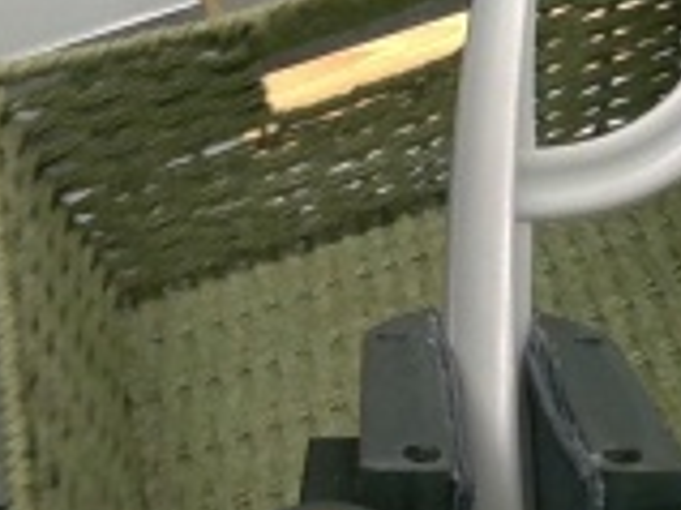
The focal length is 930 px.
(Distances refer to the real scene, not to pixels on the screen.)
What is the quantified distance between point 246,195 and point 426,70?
0.084 m

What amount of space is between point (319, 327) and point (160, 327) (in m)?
0.065

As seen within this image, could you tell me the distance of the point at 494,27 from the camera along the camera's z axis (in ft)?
0.385

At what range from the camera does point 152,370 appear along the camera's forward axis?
1.186 ft

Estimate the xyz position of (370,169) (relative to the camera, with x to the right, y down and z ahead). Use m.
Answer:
(0.013, -0.033, 0.375)

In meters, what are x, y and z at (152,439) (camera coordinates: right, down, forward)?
(-0.069, 0.068, 0.342)

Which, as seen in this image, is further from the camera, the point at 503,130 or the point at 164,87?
the point at 164,87

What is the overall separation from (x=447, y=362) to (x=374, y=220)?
0.966 feet

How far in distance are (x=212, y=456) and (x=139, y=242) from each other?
0.300 ft

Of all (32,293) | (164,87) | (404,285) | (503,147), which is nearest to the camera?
(503,147)

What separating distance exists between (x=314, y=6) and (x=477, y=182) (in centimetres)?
23.3

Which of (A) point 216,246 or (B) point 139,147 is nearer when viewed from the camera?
(B) point 139,147

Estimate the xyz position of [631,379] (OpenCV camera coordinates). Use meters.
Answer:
(0.029, 0.012, 0.089)

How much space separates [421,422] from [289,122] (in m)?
0.280

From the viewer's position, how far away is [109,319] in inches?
14.05

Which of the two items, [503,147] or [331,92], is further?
[331,92]

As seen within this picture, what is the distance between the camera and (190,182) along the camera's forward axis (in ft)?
1.175

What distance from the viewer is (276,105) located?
352 millimetres

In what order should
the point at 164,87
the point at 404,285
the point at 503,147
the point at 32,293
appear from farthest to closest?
the point at 404,285, the point at 164,87, the point at 32,293, the point at 503,147

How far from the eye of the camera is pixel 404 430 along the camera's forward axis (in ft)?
0.268

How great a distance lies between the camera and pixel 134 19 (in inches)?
57.91

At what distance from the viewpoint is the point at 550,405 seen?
0.088 metres

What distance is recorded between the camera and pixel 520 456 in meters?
0.091
